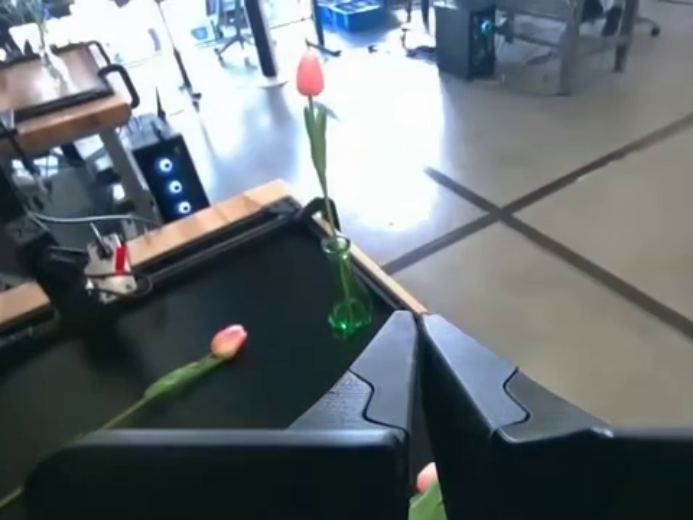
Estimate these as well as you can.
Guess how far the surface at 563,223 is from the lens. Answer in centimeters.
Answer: It's about 199 centimeters away.
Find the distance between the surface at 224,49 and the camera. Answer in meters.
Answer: 4.59 meters, roughly.
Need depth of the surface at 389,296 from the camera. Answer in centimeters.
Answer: That's 64 centimeters.
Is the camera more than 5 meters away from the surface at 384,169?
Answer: No.
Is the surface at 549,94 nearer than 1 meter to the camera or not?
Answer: No.
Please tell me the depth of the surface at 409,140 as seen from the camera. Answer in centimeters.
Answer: 279 centimeters or so.
